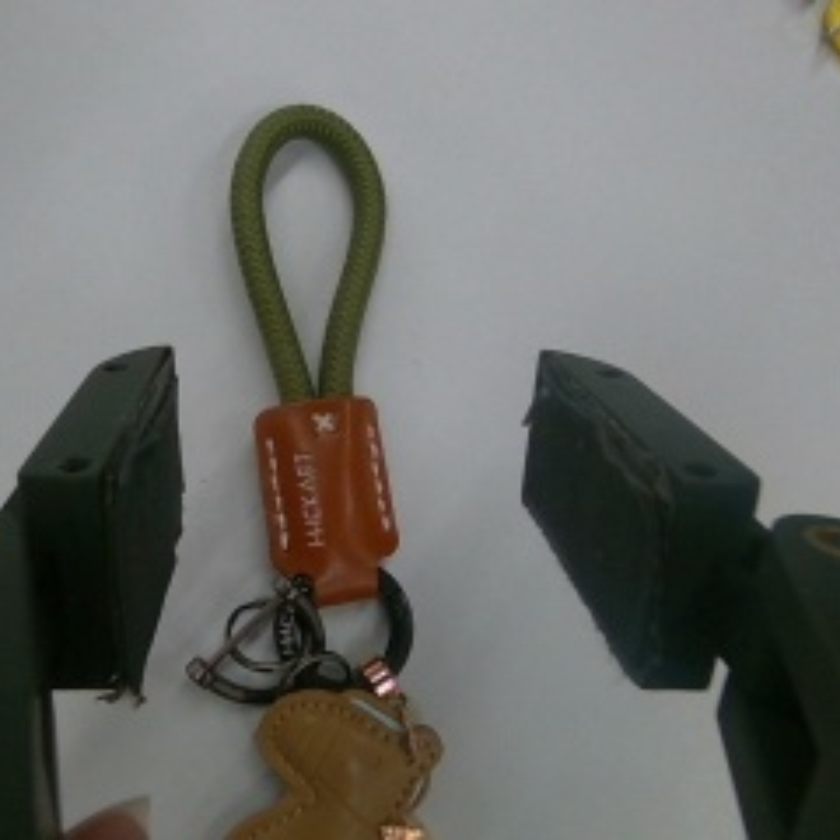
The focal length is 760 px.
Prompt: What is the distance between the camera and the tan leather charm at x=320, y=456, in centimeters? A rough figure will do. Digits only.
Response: 15

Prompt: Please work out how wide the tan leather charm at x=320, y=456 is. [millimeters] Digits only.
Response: 24

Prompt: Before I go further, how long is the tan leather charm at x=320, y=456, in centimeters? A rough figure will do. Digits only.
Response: 4

